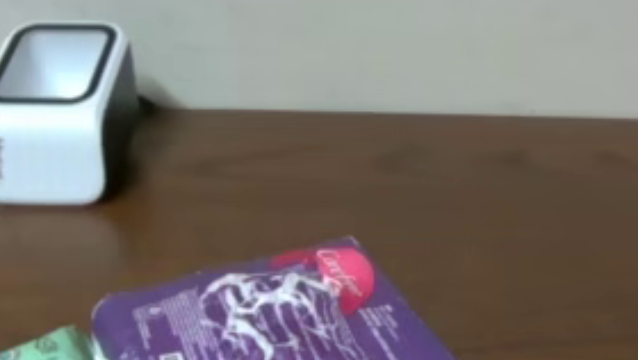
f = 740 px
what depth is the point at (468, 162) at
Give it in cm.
52.4 cm

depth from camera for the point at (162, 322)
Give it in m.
0.280 m

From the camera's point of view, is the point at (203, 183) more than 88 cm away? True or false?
False

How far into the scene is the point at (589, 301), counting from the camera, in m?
0.379 m

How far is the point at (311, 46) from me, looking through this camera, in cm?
58.2 cm

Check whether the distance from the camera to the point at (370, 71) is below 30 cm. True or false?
False

